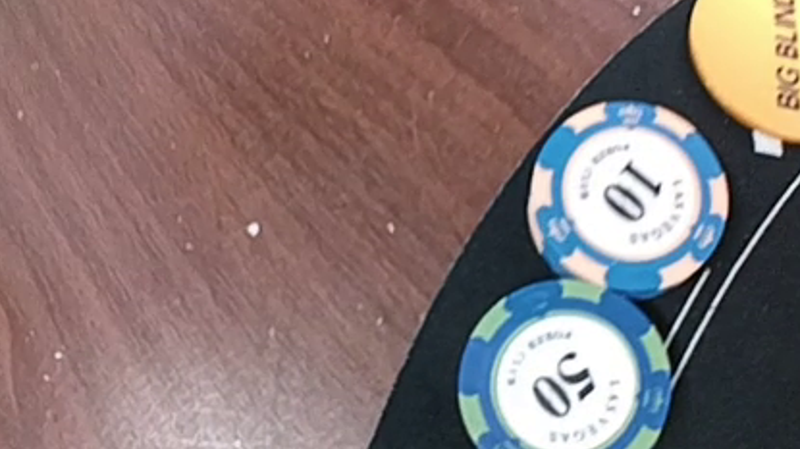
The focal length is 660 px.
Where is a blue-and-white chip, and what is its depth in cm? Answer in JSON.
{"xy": [629, 199], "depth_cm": 12.5}
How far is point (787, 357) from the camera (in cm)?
12.5
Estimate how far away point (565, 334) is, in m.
0.120
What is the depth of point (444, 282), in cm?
13.7
